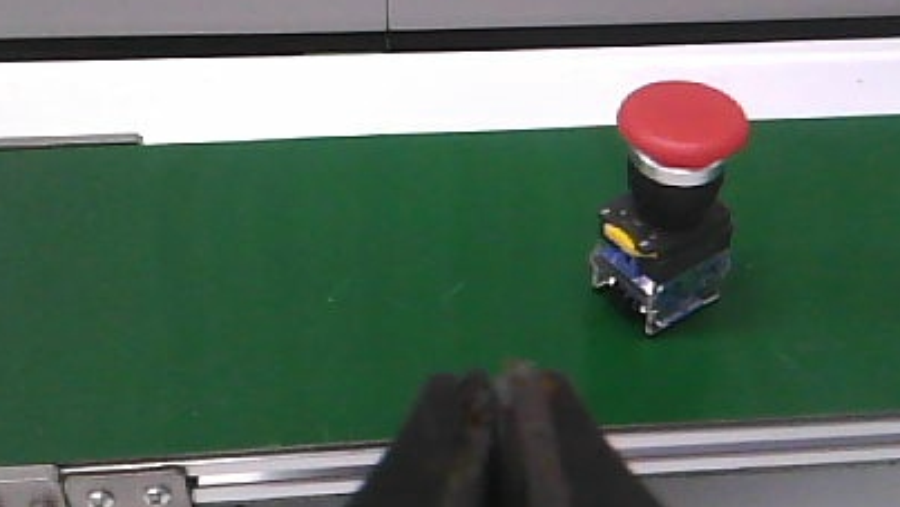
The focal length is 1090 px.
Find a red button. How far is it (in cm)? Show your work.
Position in the image: (680, 121)
Edges: (620, 114), (746, 135)
Apparent span = sqrt((746 - 620)^2 + (135 - 114)^2) = 128 px
Actual span ≈ 3.6 cm
Distance from the camera = focal length * actual span / apparent span = 1090 * 3.6 / 128 = 30.7 cm
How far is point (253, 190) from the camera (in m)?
0.405
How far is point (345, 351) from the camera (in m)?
0.346
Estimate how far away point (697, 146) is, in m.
0.309
